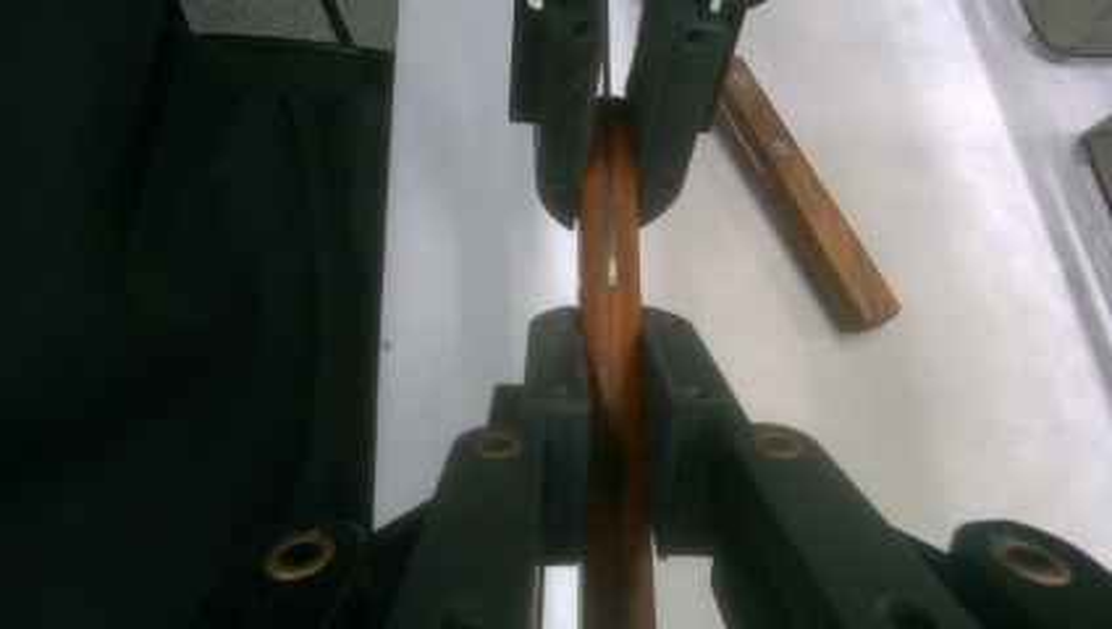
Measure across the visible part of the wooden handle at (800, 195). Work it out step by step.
Actual span ≈ 1.4 cm
Opposite edges: (781, 208), (819, 184)
Span in pixels = √((819 - 781)² + (208 - 184)²) = 45 px
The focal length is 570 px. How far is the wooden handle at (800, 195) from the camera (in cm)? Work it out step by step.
Distance = focal length × actual span / span in pixels = 570 × 1.4 / 45 = 17.7 cm
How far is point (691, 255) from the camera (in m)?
0.175
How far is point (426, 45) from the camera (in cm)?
19.1
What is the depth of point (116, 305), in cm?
16.6
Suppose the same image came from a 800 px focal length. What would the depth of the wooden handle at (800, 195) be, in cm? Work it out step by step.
Distance = focal length × actual span / span in pixels = 800 × 1.4 / 45 = 24.9 cm
